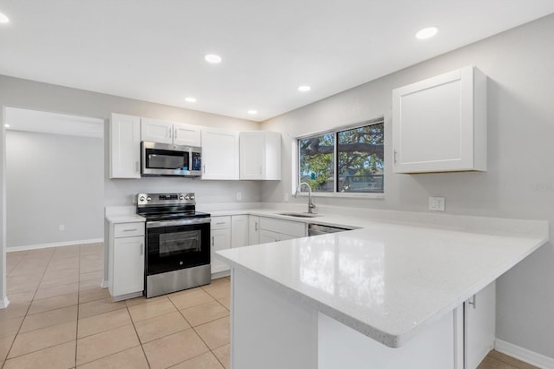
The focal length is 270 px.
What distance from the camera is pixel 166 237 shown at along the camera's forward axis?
307cm

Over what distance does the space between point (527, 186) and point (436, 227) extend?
0.66 metres

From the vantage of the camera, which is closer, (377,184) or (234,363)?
(234,363)

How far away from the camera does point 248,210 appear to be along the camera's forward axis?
4.27m

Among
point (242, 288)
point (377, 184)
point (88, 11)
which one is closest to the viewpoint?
point (242, 288)

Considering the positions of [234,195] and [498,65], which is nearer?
[498,65]

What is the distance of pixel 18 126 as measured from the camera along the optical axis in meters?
4.78

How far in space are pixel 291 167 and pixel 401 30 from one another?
91.2 inches

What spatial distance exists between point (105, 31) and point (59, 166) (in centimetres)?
461

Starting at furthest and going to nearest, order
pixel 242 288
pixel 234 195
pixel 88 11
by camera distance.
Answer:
1. pixel 234 195
2. pixel 88 11
3. pixel 242 288

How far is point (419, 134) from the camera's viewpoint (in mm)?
2170

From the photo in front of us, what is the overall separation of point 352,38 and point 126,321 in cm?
305

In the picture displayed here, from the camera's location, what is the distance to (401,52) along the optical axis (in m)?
2.30

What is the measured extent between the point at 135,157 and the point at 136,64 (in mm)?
1137

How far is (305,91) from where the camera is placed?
324 centimetres

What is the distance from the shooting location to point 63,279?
3.52 metres

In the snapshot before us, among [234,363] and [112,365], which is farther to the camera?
[112,365]

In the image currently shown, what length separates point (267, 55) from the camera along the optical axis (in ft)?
7.82

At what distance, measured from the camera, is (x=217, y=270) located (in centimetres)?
354

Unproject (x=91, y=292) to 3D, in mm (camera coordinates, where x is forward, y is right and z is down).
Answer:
(3107, -2131, 1241)

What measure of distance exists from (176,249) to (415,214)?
8.42 feet

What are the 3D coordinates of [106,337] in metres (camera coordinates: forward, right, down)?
(2.17, -1.37, 1.23)

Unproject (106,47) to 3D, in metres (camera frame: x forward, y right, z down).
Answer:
(2.21, -1.38, -1.11)
